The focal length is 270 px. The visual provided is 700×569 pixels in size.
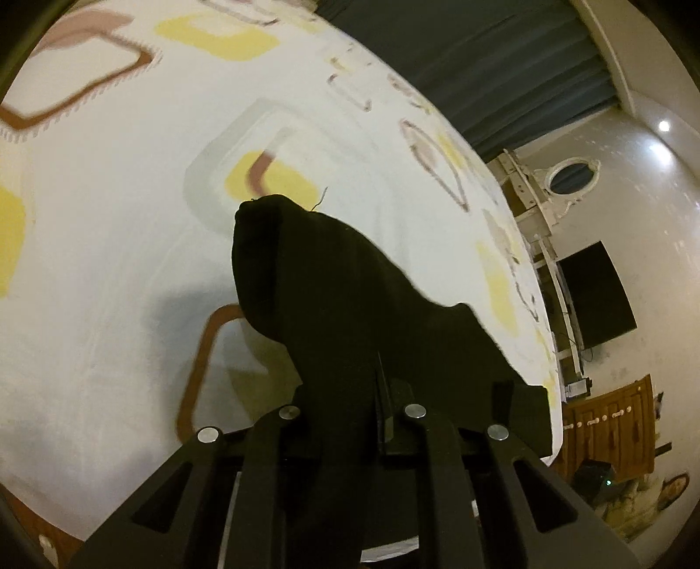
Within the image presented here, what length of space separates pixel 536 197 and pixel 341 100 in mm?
2499

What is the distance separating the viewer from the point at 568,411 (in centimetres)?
120.3

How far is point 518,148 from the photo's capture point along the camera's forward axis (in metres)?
2.435

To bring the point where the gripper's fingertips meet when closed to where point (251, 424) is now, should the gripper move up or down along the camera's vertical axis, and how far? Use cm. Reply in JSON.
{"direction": "down", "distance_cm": 3.9}

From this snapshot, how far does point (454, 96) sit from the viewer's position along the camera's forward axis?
2051 mm

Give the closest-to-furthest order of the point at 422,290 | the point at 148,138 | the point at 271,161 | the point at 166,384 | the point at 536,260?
the point at 166,384
the point at 148,138
the point at 271,161
the point at 422,290
the point at 536,260

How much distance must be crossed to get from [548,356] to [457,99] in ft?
8.594

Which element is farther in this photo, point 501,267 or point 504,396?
point 501,267

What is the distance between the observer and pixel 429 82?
77.18 inches

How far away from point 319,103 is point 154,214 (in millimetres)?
315

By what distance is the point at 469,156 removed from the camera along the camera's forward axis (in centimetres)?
108.8

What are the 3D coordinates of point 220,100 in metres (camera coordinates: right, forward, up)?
(-0.137, 0.200, 0.199)

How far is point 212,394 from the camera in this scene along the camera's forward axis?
4.80 inches

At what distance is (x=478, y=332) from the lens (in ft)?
1.127

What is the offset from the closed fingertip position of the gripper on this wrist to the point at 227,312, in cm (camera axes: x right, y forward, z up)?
(-7.4, 1.5, 2.3)

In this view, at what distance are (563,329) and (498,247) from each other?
4.722 feet

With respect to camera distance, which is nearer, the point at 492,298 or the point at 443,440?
the point at 443,440

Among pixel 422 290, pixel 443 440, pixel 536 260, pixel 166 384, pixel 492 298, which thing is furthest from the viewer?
pixel 536 260

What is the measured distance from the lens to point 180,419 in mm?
104

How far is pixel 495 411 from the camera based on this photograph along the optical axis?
302mm

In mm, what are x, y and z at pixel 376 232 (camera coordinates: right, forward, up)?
(26, 280, 64)

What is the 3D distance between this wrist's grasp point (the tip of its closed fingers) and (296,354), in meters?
0.036

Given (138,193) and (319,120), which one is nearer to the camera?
(138,193)

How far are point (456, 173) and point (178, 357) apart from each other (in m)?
0.794

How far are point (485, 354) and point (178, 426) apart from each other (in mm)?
363

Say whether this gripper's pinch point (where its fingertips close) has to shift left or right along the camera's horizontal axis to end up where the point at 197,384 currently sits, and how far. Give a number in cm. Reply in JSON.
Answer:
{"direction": "left", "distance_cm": 8.1}

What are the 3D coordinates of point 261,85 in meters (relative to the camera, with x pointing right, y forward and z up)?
(-0.118, 0.254, 0.268)
